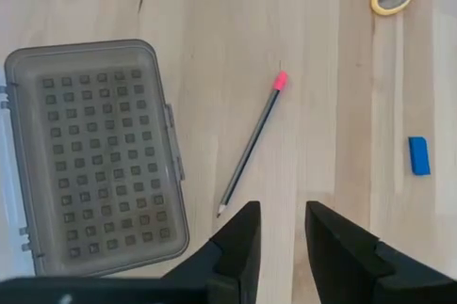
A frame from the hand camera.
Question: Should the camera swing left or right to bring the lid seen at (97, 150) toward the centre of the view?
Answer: Left.

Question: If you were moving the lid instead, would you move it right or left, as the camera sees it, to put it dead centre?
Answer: Right.

